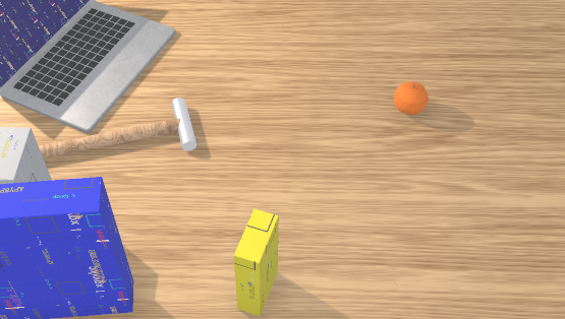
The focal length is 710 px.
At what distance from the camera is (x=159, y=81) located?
4.516 feet

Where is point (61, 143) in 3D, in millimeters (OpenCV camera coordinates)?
(-395, -28, 1242)

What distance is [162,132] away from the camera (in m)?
1.276

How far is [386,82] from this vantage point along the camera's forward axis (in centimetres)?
138.3

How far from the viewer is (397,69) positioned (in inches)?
55.35

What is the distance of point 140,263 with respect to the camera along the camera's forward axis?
112.4 centimetres

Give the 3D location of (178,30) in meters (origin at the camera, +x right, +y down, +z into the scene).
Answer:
(-0.218, -0.271, 1.469)

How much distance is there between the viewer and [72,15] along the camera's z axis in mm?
1462

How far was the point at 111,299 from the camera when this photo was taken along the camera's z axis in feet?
3.385

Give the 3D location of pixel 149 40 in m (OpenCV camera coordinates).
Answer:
(-0.274, -0.246, 1.433)

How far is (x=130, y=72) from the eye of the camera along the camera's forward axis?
137.4 centimetres

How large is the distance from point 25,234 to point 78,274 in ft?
0.394

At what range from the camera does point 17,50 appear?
4.447 feet

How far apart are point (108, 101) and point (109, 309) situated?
1.440ft
